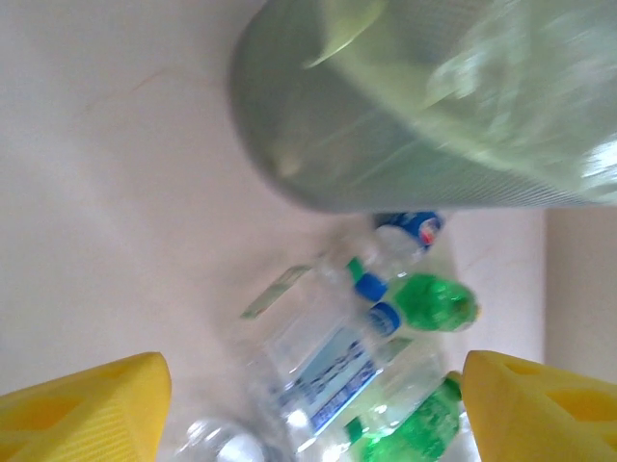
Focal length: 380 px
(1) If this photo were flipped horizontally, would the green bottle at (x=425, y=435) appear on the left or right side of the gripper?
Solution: Left.
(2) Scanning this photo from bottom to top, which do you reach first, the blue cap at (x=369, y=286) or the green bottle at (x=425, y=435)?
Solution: The green bottle.
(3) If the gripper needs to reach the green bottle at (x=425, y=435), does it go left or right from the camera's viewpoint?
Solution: Right.
